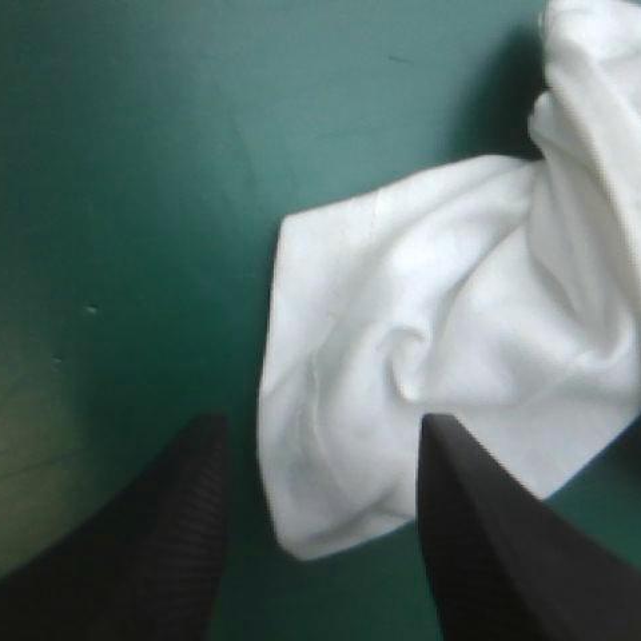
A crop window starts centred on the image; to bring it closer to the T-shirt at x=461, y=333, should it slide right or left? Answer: right
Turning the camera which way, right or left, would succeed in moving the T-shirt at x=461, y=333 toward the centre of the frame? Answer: right
